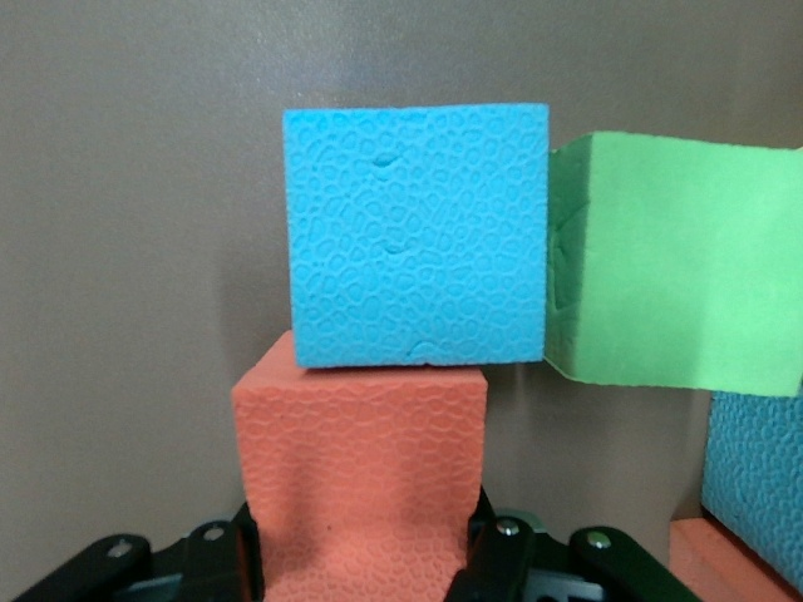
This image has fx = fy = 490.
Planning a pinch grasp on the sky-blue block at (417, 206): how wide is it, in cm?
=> About 5.8 cm across.
